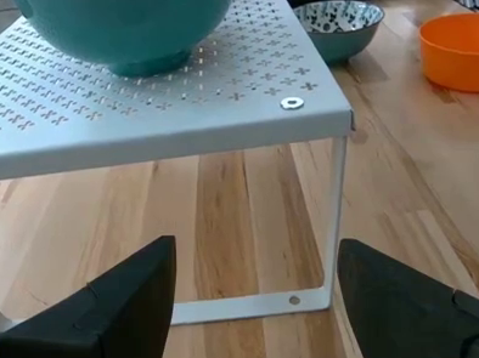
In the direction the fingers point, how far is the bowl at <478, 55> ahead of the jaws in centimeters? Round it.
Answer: I'd say 30 centimeters.
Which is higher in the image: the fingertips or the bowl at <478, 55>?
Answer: The bowl at <478, 55> is higher in the image.
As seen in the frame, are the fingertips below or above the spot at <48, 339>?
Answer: In the frame, the fingertips are above the spot at <48, 339>.
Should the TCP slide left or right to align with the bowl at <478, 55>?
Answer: I'm going with right.
